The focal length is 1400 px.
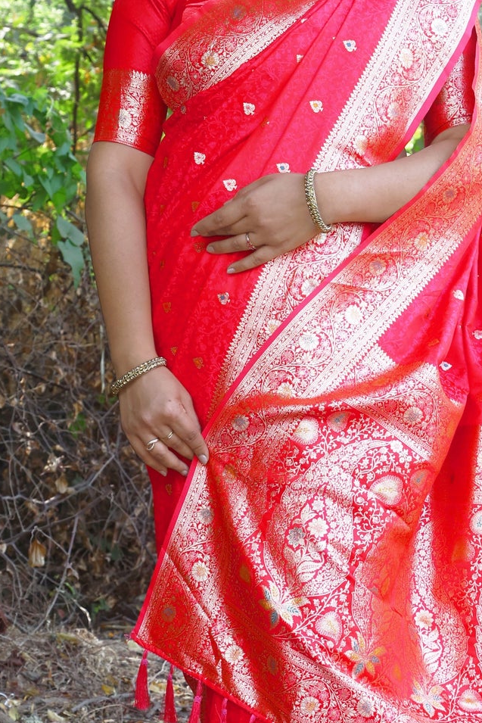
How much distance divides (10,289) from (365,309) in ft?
8.69

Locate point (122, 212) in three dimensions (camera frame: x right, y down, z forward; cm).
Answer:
(-18, -22, 210)

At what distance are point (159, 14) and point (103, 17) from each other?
3721mm

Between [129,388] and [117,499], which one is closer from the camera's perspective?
[129,388]

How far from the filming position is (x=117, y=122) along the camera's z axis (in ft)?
6.99

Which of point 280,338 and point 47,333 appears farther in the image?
point 47,333

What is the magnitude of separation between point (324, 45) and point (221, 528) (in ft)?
2.34

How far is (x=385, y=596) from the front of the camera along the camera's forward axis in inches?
76.7

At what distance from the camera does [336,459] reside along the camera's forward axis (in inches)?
75.6

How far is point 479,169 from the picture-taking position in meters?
2.07

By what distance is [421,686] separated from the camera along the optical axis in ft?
6.42

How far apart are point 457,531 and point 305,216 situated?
528 millimetres

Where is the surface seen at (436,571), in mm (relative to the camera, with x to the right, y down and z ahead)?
(291, 311, 2058)

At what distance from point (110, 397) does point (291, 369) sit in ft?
8.24

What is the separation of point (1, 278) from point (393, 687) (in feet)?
9.20

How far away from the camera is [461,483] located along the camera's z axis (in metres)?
2.10

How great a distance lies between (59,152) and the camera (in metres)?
4.04

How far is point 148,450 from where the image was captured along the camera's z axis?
200 centimetres

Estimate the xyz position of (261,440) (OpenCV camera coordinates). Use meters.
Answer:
(0.03, 0.11, 1.92)

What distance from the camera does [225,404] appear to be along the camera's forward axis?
6.39 ft
